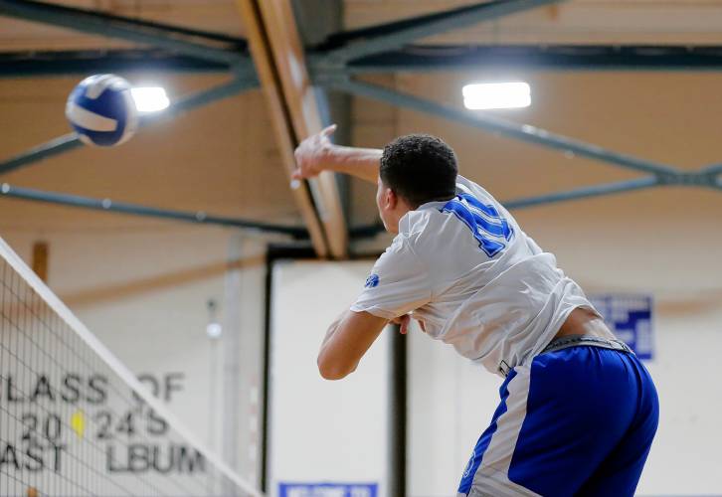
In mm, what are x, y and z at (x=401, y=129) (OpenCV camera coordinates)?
(603, -1778, 15258)

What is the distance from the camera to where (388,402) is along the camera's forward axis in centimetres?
1441

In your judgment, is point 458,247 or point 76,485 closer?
point 458,247

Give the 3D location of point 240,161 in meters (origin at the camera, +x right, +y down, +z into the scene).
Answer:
(-1.84, -1.33, 15.54)

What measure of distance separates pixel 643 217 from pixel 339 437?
5.49 metres

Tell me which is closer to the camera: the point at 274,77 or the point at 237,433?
the point at 274,77

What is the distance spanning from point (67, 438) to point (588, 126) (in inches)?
351

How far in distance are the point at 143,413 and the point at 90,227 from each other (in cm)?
299

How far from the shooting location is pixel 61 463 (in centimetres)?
1495

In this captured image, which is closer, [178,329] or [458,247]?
[458,247]

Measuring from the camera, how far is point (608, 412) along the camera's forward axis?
10.6 ft

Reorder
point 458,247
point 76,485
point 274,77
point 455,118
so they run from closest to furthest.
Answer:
point 458,247 → point 274,77 → point 455,118 → point 76,485

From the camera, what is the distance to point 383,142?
49.8 feet

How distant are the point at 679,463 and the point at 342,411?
15.8 feet

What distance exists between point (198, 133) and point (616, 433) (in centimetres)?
1300

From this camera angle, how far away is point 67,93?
15758mm

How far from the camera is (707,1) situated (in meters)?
14.9

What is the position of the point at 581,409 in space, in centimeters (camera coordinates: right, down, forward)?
(70, 51, 322)

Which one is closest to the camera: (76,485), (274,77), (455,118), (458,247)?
(458,247)

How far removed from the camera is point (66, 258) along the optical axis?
611 inches

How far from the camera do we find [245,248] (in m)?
15.5

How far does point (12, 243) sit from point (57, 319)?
138 cm

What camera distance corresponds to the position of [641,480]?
14.5 meters
